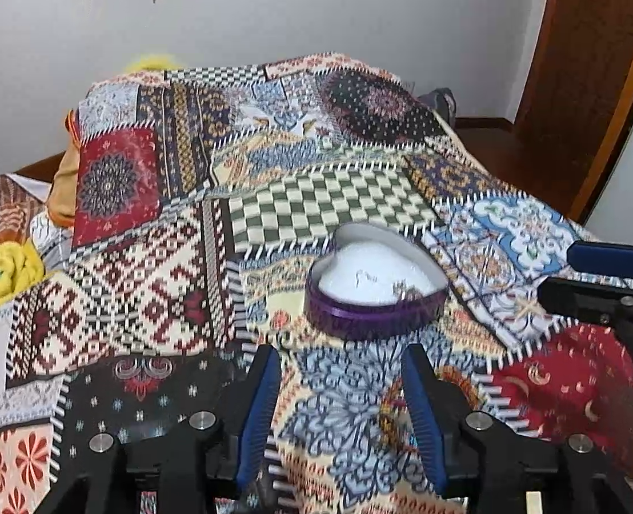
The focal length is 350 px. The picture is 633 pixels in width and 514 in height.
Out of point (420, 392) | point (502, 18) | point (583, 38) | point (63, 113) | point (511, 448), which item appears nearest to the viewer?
point (511, 448)

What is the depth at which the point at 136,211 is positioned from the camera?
498mm

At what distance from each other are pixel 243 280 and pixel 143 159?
1.241ft

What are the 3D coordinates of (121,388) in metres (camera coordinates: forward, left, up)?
(0.192, 0.129, -0.084)

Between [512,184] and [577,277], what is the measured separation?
5.170 feet

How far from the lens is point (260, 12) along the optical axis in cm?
114.7

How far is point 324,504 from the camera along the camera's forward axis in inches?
5.85

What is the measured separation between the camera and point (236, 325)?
0.248m

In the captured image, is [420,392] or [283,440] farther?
[283,440]

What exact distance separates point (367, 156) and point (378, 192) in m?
0.076

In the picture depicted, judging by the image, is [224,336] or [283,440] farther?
[224,336]

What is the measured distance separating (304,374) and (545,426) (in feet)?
0.494

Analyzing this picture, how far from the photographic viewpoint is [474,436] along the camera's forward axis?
6.8 centimetres

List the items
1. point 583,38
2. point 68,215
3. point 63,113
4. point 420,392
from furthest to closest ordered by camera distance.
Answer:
point 583,38, point 63,113, point 68,215, point 420,392

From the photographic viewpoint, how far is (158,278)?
27.4 centimetres

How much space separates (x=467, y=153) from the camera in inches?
27.03

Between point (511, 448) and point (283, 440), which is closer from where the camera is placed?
point (511, 448)

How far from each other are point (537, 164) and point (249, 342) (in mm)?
2167

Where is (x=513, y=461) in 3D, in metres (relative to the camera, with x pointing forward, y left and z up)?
(0.057, -0.042, -0.044)

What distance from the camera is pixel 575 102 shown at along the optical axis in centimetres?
139.2

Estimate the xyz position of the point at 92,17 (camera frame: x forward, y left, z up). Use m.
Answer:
(0.881, 0.859, 0.896)

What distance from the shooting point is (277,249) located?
0.302 m

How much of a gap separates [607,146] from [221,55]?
1499 mm
